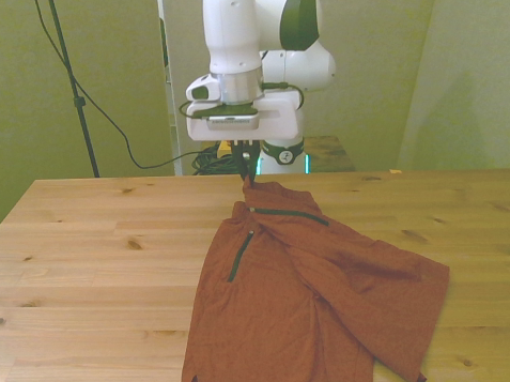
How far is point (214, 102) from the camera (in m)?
0.702
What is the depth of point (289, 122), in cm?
70.6
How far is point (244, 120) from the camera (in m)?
0.726
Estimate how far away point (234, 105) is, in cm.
70.2
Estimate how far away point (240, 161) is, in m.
0.782
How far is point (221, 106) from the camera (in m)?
0.721
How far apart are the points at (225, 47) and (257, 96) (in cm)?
9.9
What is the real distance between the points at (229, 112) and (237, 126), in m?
0.028
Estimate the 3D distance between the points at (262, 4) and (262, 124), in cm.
19.1
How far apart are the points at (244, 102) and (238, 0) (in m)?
0.156
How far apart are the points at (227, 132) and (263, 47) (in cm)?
15.5
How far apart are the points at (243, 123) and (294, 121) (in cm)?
8.9
